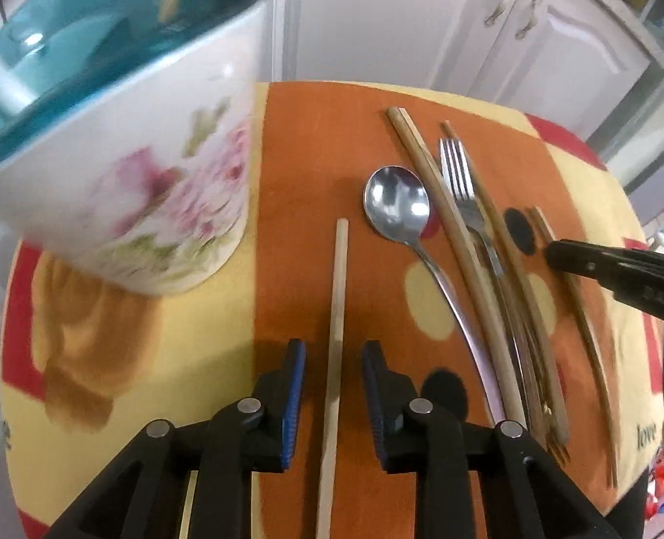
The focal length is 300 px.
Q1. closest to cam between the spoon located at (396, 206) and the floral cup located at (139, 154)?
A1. The floral cup

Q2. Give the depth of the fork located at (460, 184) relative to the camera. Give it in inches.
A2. 7.0 inches

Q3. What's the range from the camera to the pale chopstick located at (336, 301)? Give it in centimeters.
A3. 14.2 centimeters

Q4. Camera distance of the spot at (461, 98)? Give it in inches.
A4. 9.1 inches

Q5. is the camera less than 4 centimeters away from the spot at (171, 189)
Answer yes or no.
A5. No

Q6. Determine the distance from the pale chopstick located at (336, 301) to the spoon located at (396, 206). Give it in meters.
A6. 0.057 meters

